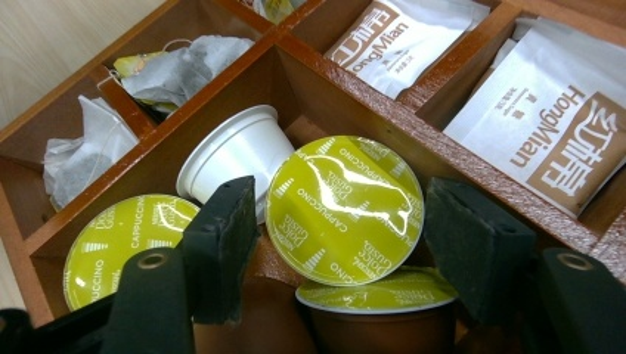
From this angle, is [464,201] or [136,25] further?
[136,25]

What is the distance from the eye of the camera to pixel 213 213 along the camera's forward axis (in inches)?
2.92

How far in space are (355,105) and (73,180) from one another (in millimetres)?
129

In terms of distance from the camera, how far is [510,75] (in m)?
0.11

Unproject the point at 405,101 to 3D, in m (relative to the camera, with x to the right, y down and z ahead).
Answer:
(0.030, -0.025, 0.105)

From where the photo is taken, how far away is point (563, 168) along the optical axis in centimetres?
9.6

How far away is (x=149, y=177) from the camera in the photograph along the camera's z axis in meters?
0.13

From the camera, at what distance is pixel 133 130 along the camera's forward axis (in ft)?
0.41

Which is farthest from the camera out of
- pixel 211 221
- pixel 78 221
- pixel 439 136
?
pixel 78 221

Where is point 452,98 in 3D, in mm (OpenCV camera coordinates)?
(49, -27, 112)

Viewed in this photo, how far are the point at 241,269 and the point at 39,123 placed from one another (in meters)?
0.13

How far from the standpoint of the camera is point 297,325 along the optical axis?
0.309ft

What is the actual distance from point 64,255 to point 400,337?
0.12 m

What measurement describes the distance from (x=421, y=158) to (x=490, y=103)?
0.03 m

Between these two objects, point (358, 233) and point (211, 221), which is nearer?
point (211, 221)

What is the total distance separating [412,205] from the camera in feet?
0.34

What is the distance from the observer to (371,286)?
0.313 ft

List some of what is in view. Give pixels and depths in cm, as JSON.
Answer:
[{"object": "green-lidded capsule", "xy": [343, 211], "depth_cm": 10.6}, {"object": "white capsule", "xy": [236, 158], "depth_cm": 11.7}, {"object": "brown capsule", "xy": [377, 313], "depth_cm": 8.1}, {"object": "sachets", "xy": [561, 126], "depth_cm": 10.1}]
